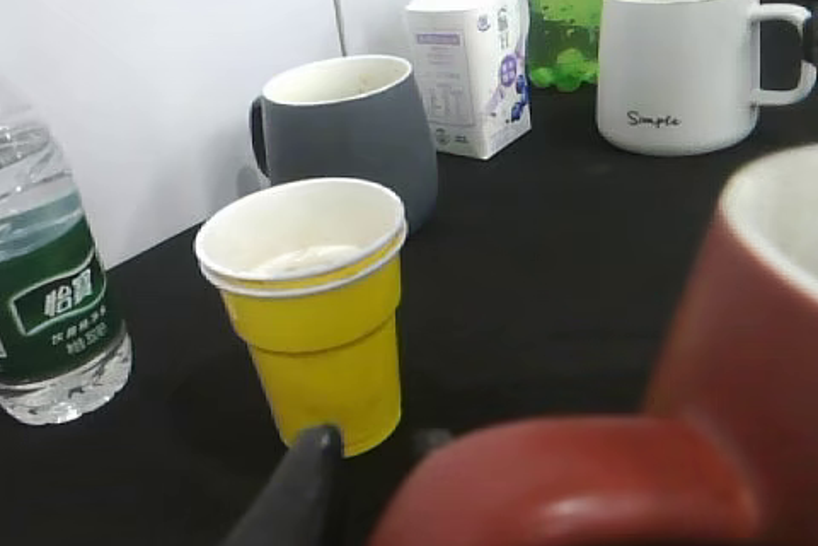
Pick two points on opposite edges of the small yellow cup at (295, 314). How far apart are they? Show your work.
Actual size ≈ 5.9 cm
Endpoints: (226, 312), (397, 319)
Size in pixels = √((397 − 226)² + (319 − 312)²) = 171 px
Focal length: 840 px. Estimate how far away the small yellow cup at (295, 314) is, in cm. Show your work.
Distance = focal length × actual size / size in pixels = 840 × 5.9 / 171 = 29.0 cm
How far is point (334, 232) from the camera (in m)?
0.319
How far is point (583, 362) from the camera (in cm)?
32.9
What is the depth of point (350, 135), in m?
0.414
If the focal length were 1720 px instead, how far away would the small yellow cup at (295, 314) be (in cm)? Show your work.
Distance = focal length × actual size / size in pixels = 1720 × 5.9 / 171 = 59.3 cm
